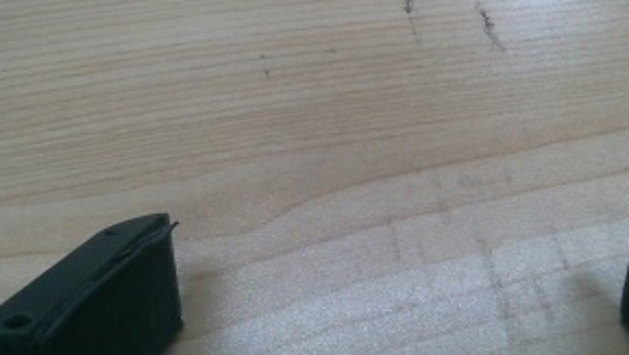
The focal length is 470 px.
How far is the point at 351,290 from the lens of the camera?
0.101 metres

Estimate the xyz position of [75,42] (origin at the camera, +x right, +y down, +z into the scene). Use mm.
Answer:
(-68, -38, 142)

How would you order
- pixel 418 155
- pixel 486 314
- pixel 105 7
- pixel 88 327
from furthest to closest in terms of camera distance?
1. pixel 105 7
2. pixel 418 155
3. pixel 486 314
4. pixel 88 327

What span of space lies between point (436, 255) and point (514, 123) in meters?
0.043

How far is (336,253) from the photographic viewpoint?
0.105m

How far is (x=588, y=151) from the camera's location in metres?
0.113

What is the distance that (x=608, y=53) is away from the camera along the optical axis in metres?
0.128

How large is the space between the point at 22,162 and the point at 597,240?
139mm

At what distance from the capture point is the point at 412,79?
0.127 meters

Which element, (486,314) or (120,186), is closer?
(486,314)

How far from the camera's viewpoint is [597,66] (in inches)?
4.95

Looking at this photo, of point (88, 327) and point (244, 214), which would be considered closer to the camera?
point (88, 327)

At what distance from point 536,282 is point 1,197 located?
126 millimetres

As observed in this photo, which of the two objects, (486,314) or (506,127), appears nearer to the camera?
(486,314)

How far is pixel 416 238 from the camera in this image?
0.345 ft

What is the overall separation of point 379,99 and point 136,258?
0.076 meters

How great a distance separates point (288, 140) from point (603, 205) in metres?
0.078

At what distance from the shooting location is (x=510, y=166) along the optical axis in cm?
11.3

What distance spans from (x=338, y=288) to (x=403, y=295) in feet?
0.046

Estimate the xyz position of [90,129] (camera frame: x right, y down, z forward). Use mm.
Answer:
(-57, -12, 126)

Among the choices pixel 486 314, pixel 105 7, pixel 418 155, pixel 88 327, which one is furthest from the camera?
pixel 105 7

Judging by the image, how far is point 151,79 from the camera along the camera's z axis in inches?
5.26

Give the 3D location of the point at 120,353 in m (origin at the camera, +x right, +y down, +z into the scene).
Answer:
(-0.028, 0.026, 0.069)
